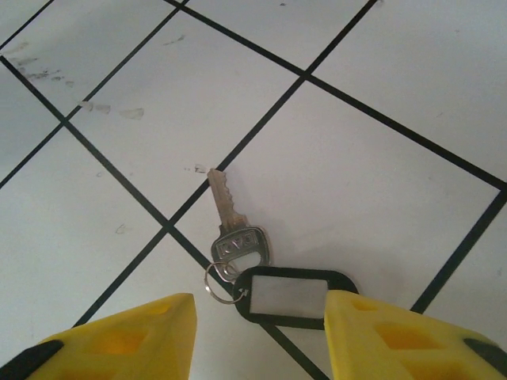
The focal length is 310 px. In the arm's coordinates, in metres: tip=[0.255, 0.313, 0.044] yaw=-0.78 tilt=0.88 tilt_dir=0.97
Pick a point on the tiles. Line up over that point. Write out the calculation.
Tiles: at (379, 190)
Spot straight below the gripper: (277, 312)
Gap right in the image ≈ 0.046 m
Gap up in the image ≈ 0.046 m
Image right, in the arm's axes = (cos(yaw), sin(yaw)) = (cos(-0.78), sin(-0.78)) = (0.711, -0.703)
Image up, in the arm's axes = (-sin(yaw), cos(yaw)) = (0.703, 0.711)
Move = gap right · image right + gap up · image up = 0.046 · (0.711, -0.703) + 0.046 · (0.703, 0.711) = (0.065, 0.000) m
New position = tip + move = (0.255, 0.313) + (0.065, 0.000) = (0.320, 0.313) m
Length of the move = √(0.065² + 0.000²) = 0.065 m
Lined up to begin with (within 0.02 m)? 0.065 ≥ 0.02, so no
